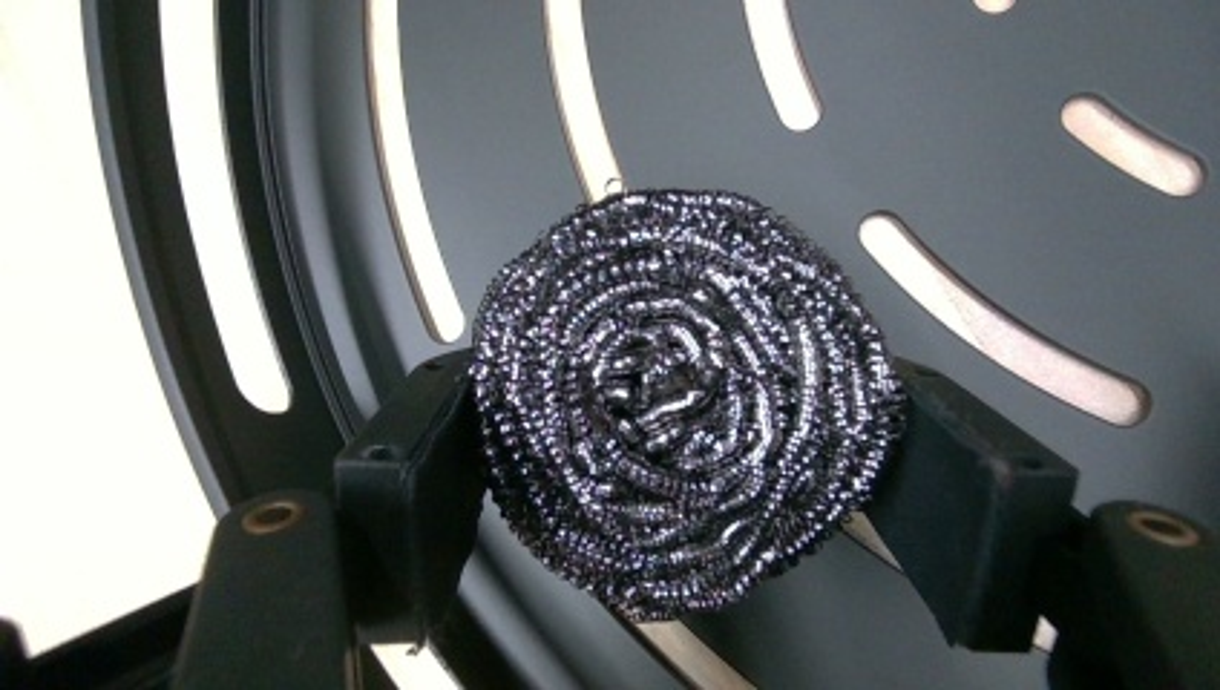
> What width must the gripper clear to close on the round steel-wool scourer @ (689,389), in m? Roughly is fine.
About 0.05 m
